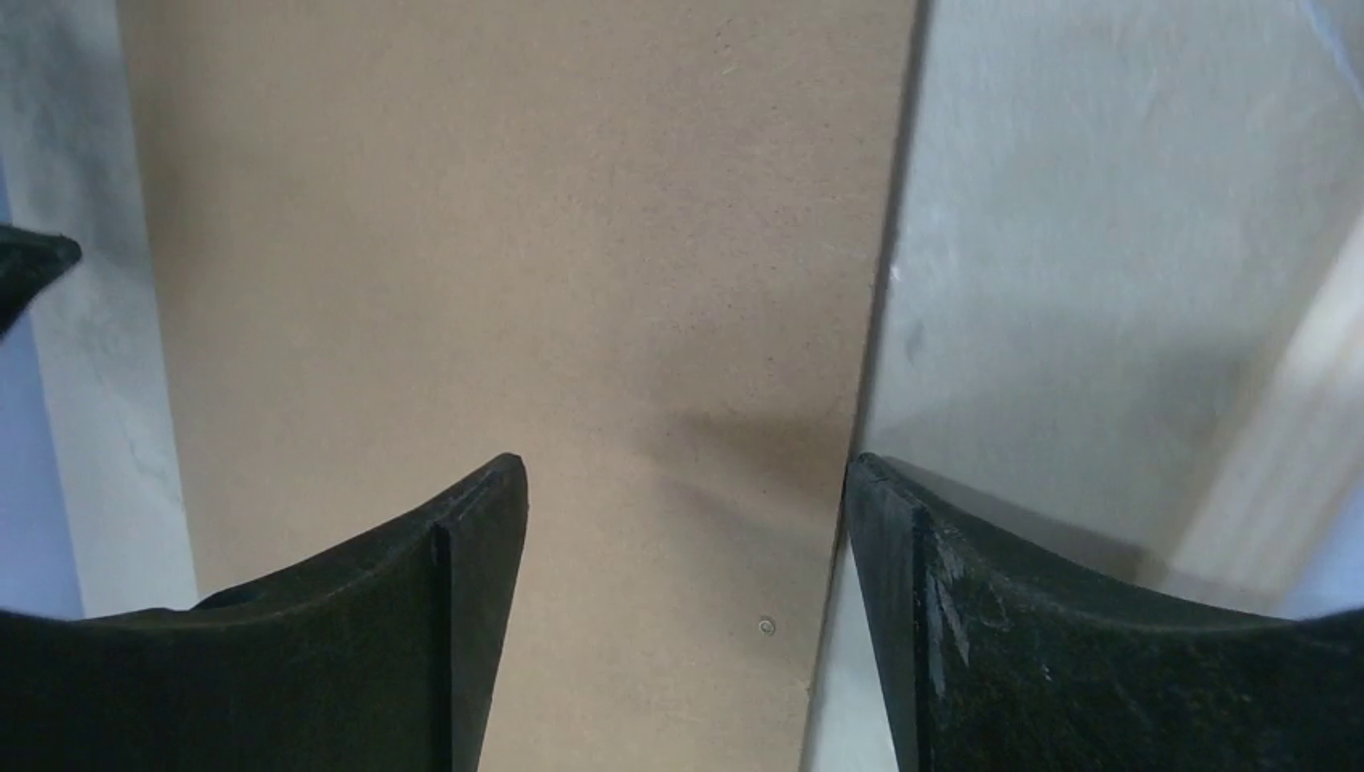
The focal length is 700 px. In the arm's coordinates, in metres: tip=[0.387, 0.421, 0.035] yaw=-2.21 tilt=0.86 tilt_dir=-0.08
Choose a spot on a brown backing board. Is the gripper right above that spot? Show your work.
Brown backing board: at (513, 209)
Where the gripper would land: (735, 446)
Error right in the picture ≈ -0.066 m
Error up in the picture ≈ 0.057 m
Picture right, in the arm's axes = (cos(yaw), sin(yaw)) = (cos(-2.21), sin(-2.21)) = (-0.597, -0.803)
Picture up, in the arm's axes = (-sin(yaw), cos(yaw)) = (0.803, -0.597)
Move = error right · picture right + error up · picture up = -0.066 · (-0.597, -0.803) + 0.057 · (0.803, -0.597) = (0.085, 0.019) m
Goal = tip + move = (0.387, 0.421) + (0.085, 0.019) = (0.472, 0.440) m
Distance to move = √(0.085² + 0.019²) = 0.087 m
Lined up (within 0.02 m)? 0.087 ≥ 0.02, so no
